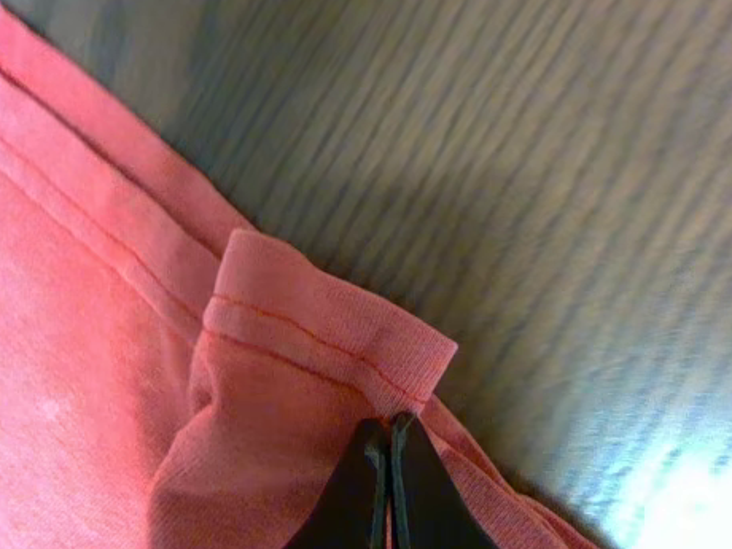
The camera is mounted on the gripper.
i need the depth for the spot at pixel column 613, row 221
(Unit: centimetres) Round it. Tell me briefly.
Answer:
Somewhere near 10 cm.
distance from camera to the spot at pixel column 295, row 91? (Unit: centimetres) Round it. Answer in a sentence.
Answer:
The depth is 11 cm.
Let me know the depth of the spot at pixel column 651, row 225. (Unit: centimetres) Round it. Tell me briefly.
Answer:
Close to 10 cm.
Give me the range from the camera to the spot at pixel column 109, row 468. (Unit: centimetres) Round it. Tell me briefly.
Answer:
About 12 cm.
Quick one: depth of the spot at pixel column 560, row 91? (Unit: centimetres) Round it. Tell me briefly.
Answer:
Estimated at 10 cm.
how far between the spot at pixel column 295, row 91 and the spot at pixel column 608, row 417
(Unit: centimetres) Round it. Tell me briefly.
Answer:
Roughly 9 cm.
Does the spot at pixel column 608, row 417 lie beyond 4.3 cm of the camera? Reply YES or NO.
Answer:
YES
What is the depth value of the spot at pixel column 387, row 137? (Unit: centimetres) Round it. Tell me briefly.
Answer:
Maybe 11 cm.
